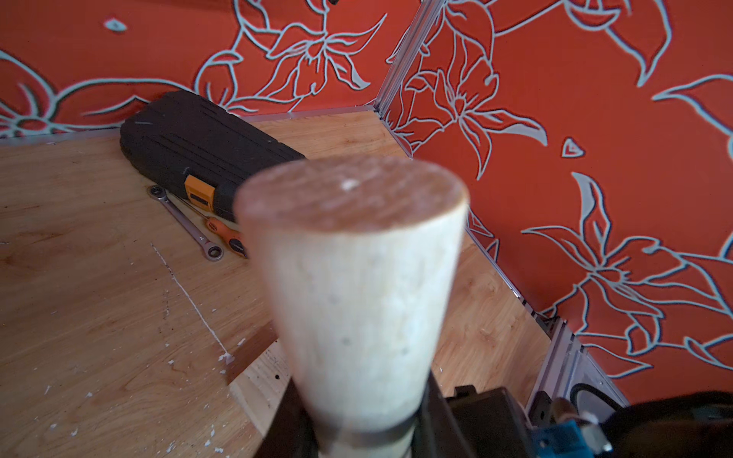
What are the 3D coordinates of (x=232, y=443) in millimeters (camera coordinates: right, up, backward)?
(-150, -225, -277)

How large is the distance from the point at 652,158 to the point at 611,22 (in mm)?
227

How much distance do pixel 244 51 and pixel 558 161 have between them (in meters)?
0.642

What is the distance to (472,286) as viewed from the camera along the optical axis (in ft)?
1.827

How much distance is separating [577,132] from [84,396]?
80.1 centimetres

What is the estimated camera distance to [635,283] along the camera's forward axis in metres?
0.516

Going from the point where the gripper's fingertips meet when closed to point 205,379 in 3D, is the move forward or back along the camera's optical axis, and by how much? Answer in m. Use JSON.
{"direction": "forward", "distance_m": 0.200}

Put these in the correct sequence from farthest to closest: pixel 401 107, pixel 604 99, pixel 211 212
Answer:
pixel 401 107, pixel 604 99, pixel 211 212

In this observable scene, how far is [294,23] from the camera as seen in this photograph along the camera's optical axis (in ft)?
1.518

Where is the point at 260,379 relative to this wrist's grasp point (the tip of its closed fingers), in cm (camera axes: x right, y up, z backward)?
(-12.3, -11.3, -18.9)

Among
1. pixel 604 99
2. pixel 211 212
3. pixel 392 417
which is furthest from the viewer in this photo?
pixel 604 99

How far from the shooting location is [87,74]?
0.340 meters

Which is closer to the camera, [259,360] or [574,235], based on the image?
[259,360]

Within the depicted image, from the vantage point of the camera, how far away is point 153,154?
13.27 inches

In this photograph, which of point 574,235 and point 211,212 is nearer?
point 211,212

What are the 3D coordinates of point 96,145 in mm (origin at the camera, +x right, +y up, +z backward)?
(-395, 102, -369)

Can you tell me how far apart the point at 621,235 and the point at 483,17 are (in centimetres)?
50.9

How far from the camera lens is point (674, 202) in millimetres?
443

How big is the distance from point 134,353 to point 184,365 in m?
0.050

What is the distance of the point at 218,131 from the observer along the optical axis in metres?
0.390

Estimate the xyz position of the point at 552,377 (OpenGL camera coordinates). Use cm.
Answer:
(37.1, -29.7, -52.3)

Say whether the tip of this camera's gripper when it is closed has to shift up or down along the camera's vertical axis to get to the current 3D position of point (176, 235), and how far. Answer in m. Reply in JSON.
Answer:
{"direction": "up", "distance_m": 0.033}

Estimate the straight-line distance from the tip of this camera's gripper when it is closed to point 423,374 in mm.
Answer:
31

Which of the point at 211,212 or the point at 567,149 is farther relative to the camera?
the point at 567,149

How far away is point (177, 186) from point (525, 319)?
700 mm

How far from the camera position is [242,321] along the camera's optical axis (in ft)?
1.115

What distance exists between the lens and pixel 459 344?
0.468m
